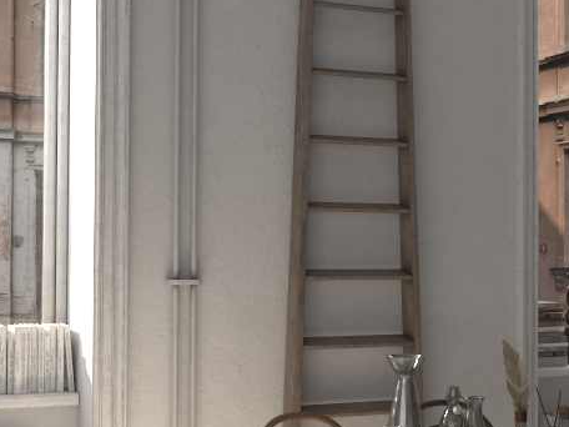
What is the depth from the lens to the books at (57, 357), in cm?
416.0
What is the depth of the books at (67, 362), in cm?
417.1
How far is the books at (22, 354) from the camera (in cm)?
410.3
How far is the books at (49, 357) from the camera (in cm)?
416.7
